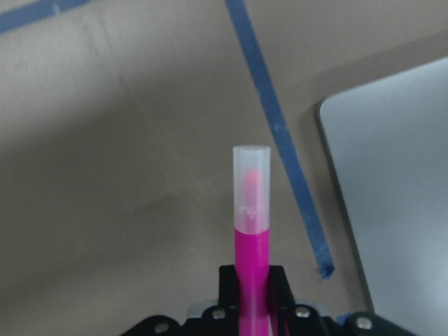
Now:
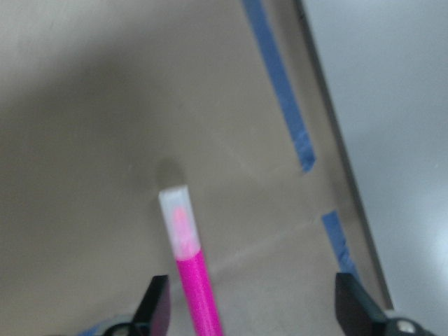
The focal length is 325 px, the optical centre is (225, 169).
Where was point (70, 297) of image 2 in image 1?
out of view
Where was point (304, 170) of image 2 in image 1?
[323, 277]
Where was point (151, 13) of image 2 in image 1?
[198, 146]
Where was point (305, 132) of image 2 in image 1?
[326, 245]
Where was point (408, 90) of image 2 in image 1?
[422, 215]
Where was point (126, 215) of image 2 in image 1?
[164, 309]
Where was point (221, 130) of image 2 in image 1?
hidden
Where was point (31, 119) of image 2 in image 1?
[91, 228]
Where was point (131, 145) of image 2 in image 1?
[172, 252]
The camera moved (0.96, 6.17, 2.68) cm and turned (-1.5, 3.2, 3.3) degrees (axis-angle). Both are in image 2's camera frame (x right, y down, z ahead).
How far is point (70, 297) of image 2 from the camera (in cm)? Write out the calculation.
Match in image 1: out of view, so can't triangulate
Estimated depth ≈ 18.6 cm
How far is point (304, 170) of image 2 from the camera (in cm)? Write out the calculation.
Match in image 1: (323, 277)
Lens distortion: small
Without the rotation = (323, 277) rotated by (1.5, -3.2, -3.3) degrees = (308, 261)
Parallax in y = 261 − 170 = 91 px
Pixels from centre = 261 − 169 = 92 px
Depth = (focal length × move down − pixels from centre × move ahead) ÷ parallax = (325 × 6.17 − 92 × 2.68) ÷ 91 = (2005.25 − 246.56) ÷ 91 = 1758.69 ÷ 91 = 19.3 cm
